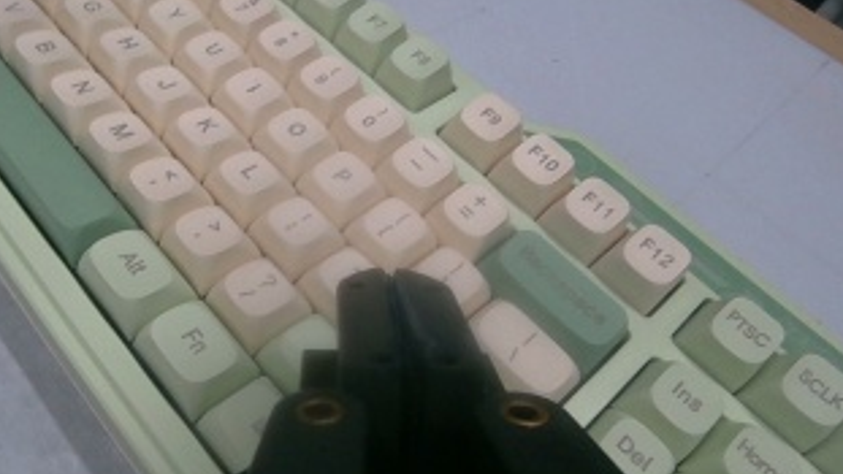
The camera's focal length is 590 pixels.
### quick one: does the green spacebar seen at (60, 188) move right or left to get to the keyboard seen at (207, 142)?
right

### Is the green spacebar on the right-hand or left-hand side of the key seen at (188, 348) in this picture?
left

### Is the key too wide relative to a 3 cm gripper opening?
No.

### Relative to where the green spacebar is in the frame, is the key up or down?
down

